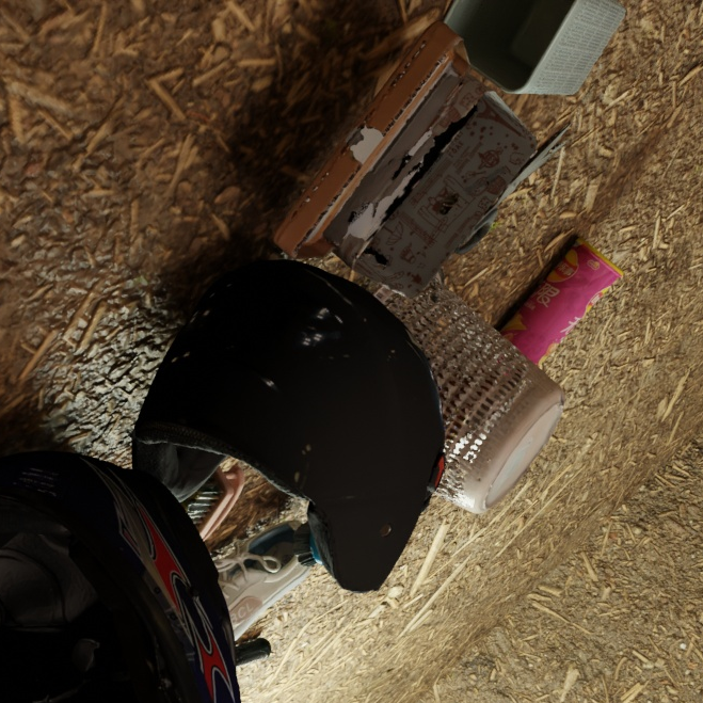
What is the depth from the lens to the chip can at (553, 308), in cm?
123.8
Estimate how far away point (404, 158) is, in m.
0.694
